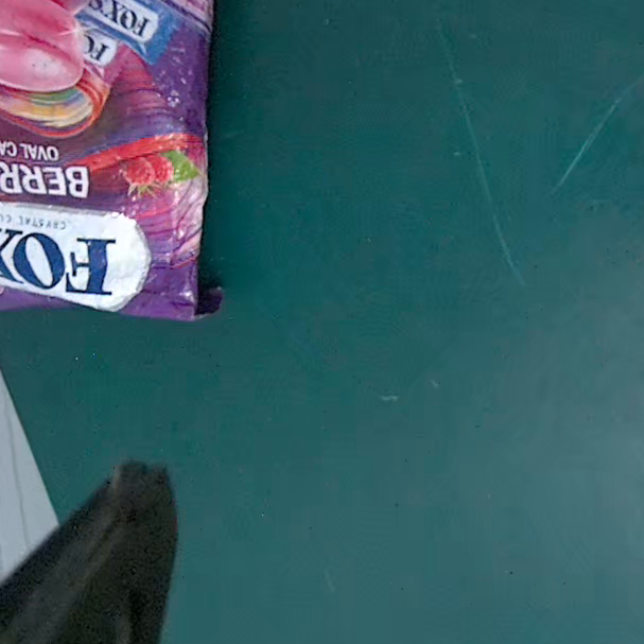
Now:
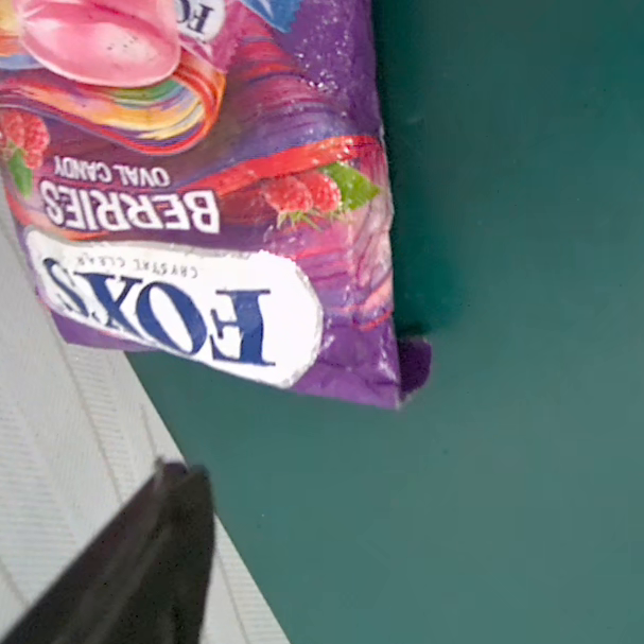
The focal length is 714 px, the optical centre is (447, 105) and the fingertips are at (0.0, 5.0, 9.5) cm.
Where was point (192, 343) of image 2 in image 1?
[52, 279]
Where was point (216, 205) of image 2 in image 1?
[88, 177]
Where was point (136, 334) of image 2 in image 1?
[8, 277]
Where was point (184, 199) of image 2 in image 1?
[65, 172]
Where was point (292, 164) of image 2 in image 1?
[144, 149]
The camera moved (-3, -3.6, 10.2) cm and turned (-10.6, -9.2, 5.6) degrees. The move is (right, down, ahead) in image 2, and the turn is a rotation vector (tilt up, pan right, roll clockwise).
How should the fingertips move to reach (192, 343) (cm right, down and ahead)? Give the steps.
In image 1: (52, 279)
Lens distortion: small
With the camera's turn undone = (52, 279) rotated by (10.6, 9.2, -5.6) degrees = (210, 165)
Disparity in y = 165 - 343 = -178 px
Pixels from centre = 165 - 105 = 60 px
Depth = (focal length * move down - pixels from centre * move ahead) / disparity = (714 * (-3.6) - 60 * 10.2) / (-178) = (-2570.4 - 612) / (-178) = -3182.4 / (-178) = 17.9 cm
Right of the camera: about -6.4 cm
Down from the camera: about 5.6 cm
Offset = (right, down, depth) - fingertips = (-6.4, 5.6, 17.9) - (0.0, 5.0, 9.5) = (-6.4, 0.6, 8.4) cm
Between the fingers? no
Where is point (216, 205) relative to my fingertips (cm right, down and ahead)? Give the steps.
In image 1: (88, 177)
Lens distortion: small
With the camera's turn undone = (88, 177) rotated by (10.6, 9.2, -5.6) degrees = (225, 71)
Disparity in y = 71 - 205 = -134 px
Pixels from centre = 71 - 105 = -34 px
Depth = (focal length * move down - pixels from centre * move ahead) / disparity = (714 * (-3.6) - (-34) * 10.2) / (-134) = (-2570.4 - (-346.8)) / (-134) = -2223.6 / (-134) = 16.6 cm
Right of the camera = (x - centre x) * depth / focal length = (216 - 447) * 16.6 / 714 = -5.4 cm
Down from the camera = (y - centre y) * depth / focal length = (205 - 105) * 16.6 / 714 = 2.3 cm
Offset = (right, down, depth) - fingertips = (-5.4, 2.3, 16.6) - (0.0, 5.0, 9.5) = (-5.4, -2.7, 7.1) cm
Between the fingers? no
